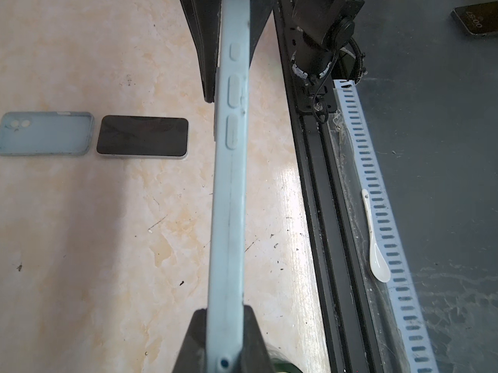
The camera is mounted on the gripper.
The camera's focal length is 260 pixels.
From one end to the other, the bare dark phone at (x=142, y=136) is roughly 5.8 inches.
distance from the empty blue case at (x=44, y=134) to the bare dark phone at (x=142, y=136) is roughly 6.6 inches
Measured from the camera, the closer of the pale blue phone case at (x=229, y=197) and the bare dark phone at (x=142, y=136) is the pale blue phone case.
